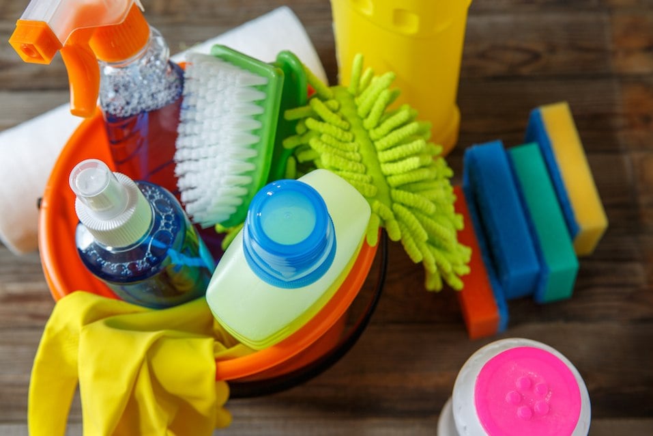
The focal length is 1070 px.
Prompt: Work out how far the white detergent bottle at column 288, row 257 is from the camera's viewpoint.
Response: The camera is 47.6 cm from the white detergent bottle at column 288, row 257.

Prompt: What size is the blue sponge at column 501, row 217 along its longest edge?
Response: I'd guess 9.2 cm.

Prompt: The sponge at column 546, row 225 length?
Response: About 9.3 cm.

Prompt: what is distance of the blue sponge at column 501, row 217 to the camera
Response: Roughly 62.1 cm from the viewpoint.

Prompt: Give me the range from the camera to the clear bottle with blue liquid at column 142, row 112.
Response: 56.7 cm, roughly.

